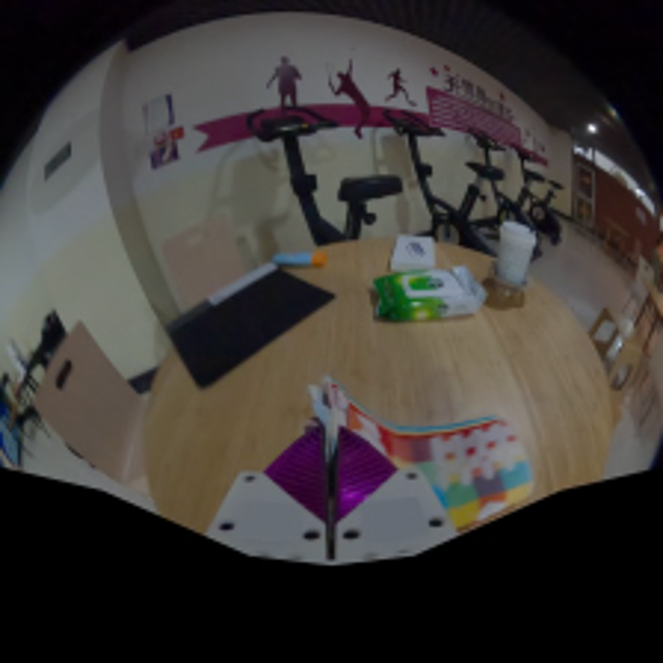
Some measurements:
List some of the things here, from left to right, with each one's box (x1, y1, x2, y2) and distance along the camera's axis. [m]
black clipboard: [169, 263, 334, 388]; 0.494 m
black exercise bike: [246, 107, 403, 246]; 1.174 m
green wet wipes pack: [373, 266, 485, 323]; 0.443 m
black exercise bike: [382, 110, 503, 258]; 1.773 m
white box: [391, 234, 435, 272]; 0.607 m
black exercise bike: [468, 130, 542, 260]; 2.240 m
white paper cup: [497, 222, 536, 287]; 0.399 m

